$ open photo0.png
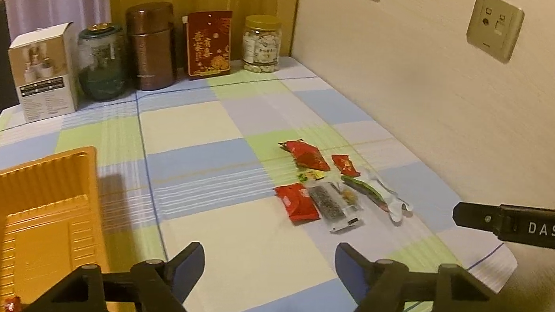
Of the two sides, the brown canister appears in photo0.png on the left.
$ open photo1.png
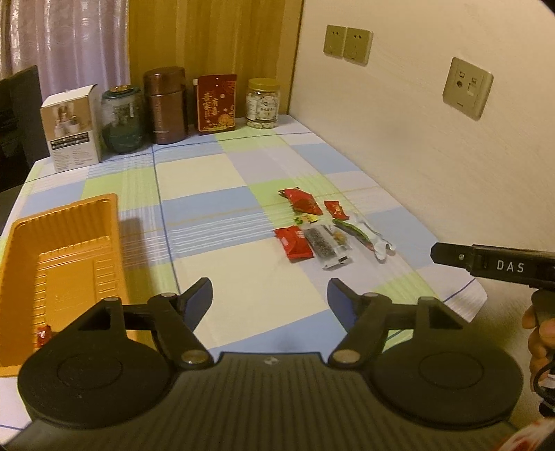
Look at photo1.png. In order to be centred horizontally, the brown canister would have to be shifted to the right.
